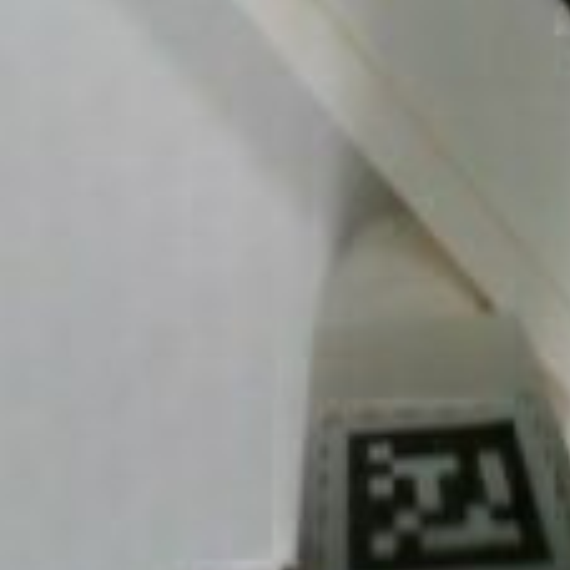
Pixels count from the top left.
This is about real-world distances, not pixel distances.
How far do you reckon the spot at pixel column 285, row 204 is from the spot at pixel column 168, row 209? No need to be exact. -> 21 millimetres
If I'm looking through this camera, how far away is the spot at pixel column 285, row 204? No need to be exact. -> 147 millimetres
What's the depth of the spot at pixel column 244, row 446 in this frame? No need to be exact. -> 154 millimetres
